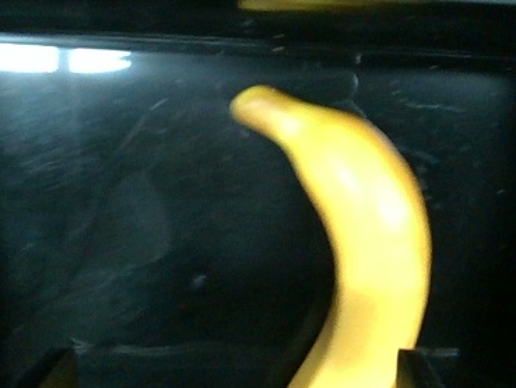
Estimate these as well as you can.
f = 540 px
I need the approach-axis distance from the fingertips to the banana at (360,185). 1.6 in.
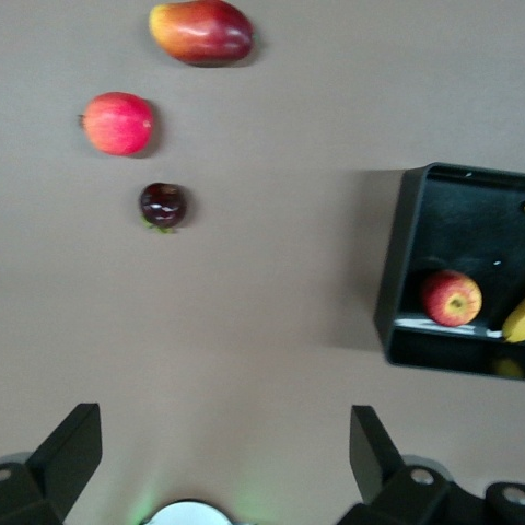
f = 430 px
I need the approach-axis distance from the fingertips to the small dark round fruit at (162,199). 14.6 in.
